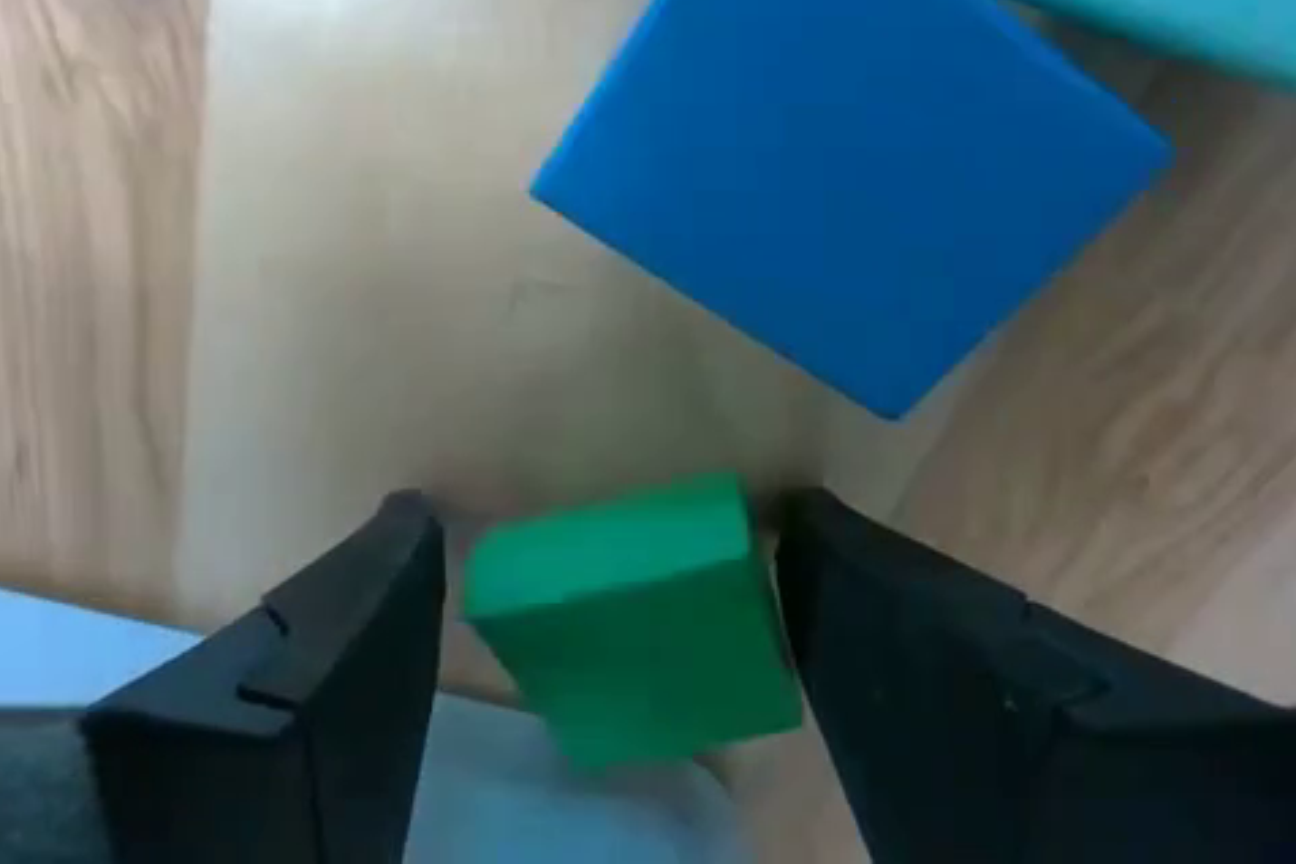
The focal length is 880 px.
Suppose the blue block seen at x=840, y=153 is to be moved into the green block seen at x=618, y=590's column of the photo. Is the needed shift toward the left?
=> yes
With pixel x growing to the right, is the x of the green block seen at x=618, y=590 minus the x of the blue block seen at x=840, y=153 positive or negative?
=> negative
